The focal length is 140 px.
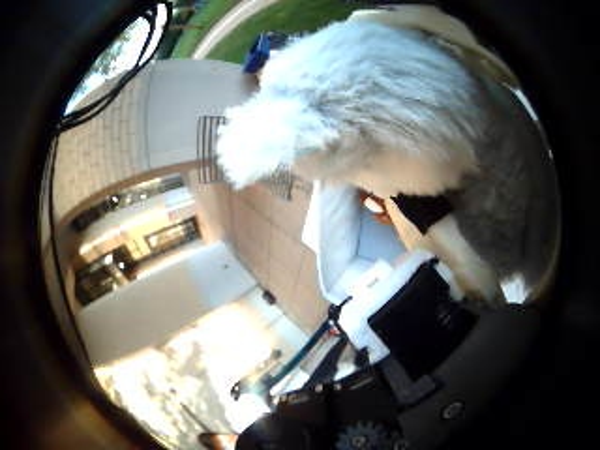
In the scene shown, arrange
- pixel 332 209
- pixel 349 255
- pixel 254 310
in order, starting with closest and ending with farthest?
pixel 332 209, pixel 349 255, pixel 254 310

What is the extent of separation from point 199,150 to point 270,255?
1.807 meters

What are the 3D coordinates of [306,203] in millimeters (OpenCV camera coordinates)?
(74, -181, 1429)

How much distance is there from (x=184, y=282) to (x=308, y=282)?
10.171 ft

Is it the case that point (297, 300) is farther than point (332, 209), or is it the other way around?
point (297, 300)

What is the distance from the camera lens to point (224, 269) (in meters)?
3.303

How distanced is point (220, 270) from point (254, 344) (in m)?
1.938

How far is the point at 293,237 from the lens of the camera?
173.4cm

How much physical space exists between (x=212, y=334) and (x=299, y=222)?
2.813 m

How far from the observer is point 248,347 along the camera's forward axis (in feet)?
6.612

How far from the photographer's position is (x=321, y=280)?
0.751 ft

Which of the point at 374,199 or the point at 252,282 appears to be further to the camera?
the point at 252,282

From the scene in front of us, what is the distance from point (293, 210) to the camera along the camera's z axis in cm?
158.6

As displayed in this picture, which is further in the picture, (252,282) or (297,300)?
(252,282)

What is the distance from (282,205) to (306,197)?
1.295 feet

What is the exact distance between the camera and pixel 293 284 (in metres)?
2.122

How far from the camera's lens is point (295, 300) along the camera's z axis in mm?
2290

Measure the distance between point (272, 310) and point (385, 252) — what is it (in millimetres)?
3200

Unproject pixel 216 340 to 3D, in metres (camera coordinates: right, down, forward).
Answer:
(-1.589, 2.292, 1.947)

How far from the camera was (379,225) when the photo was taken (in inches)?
10.85

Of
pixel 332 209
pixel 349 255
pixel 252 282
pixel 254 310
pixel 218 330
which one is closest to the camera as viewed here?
pixel 332 209

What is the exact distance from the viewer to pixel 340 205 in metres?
0.216

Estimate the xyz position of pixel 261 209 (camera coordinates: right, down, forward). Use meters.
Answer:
(-0.542, -0.176, 2.003)
